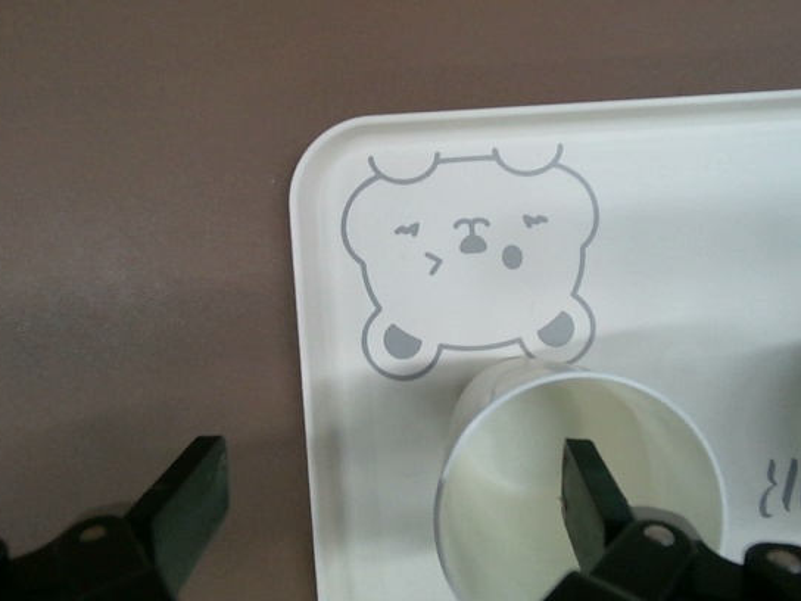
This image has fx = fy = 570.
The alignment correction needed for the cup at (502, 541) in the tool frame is 37mm right and 47mm down.
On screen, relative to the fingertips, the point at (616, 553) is lower.
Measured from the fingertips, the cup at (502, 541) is 72mm away.
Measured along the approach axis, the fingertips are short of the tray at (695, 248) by 74mm.
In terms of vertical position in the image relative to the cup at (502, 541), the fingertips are further up.
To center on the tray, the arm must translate right.
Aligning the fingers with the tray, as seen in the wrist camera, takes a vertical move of 58mm up.
